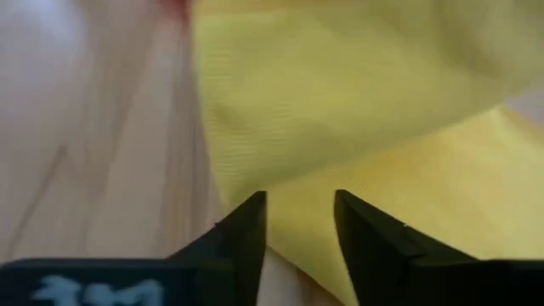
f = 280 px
In the image from the wrist camera, what shift lines the gripper up on the cloth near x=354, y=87? Use centimeters. A rough figure will do. Right by 4 centimeters, then up by 3 centimeters.
if the hand moves 10 centimeters straight ahead, does it still fall short of the cloth
(yes/no) No.
